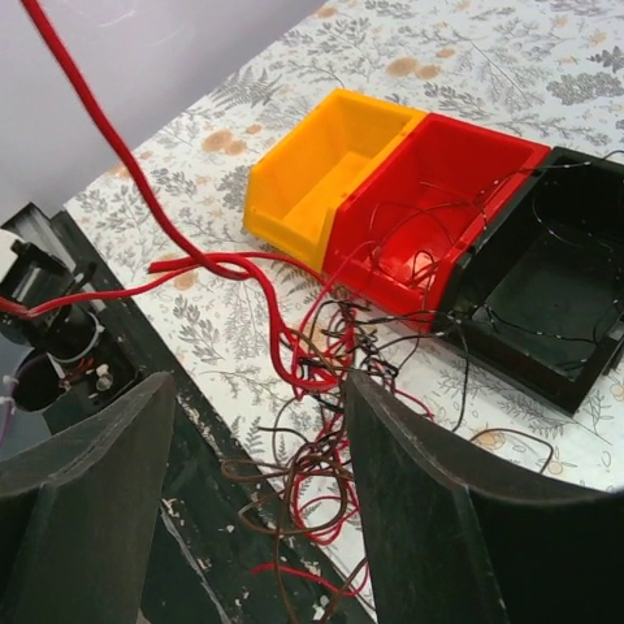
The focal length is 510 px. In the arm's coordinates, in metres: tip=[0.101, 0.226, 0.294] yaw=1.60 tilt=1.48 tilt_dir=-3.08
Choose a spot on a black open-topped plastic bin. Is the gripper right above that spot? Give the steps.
Black open-topped plastic bin: pixel (550, 293)
Spot straight below the gripper: (395, 554)
Gap right in the picture ~ 0.157 m
Gap up in the picture ~ 0.193 m
Picture right, in the arm's axes = (cos(yaw), sin(yaw)) = (cos(1.60), sin(1.60)) = (-0.029, 1.000)
Picture up, in the arm's axes = (-sin(yaw), cos(yaw)) = (-1.000, -0.029)
Move = gap right * picture right + gap up * picture up = 0.157 * (-0.029, 1.000) + 0.193 * (-1.000, -0.029) = (-0.198, 0.151) m
Target = tip + move = (0.101, 0.226) + (-0.198, 0.151) = (-0.097, 0.377) m
Length of the move = sqrt((-0.198)**2 + 0.151**2) = 0.249 m
Lined up (within 0.02 m)? 0.249 >= 0.02, so no
